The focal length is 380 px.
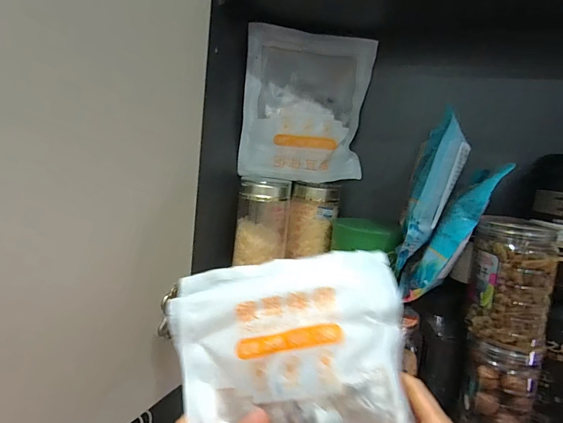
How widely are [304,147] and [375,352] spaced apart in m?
0.31

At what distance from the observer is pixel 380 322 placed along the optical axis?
291 mm

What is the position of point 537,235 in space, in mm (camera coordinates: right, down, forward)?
(251, 23, 372)

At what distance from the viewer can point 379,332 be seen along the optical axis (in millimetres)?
286

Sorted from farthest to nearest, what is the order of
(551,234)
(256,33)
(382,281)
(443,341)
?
(256,33)
(443,341)
(551,234)
(382,281)

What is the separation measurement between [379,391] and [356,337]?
0.04 m

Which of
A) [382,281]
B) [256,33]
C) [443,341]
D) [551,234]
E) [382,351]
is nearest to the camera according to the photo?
[382,351]

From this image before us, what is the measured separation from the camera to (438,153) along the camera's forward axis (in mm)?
398

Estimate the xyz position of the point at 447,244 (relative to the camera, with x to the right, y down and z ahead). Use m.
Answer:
(0.176, 0.035, 0.402)

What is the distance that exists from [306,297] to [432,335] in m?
0.21

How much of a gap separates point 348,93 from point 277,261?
1.031 ft

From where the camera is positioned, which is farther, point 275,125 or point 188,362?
point 275,125

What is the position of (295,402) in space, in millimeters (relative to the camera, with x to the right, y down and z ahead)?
(11, 139, 280)

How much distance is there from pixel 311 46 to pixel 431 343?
416 mm

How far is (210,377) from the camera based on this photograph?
1.016 ft

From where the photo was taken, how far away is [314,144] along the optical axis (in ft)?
1.69

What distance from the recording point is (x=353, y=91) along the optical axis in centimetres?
53.9

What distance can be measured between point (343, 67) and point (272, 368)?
0.42 meters

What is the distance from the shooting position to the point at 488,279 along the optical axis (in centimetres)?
38.5

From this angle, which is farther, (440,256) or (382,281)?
(440,256)

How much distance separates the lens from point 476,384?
0.39 m

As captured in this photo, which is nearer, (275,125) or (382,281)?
(382,281)

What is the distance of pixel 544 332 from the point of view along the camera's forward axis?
0.37 m
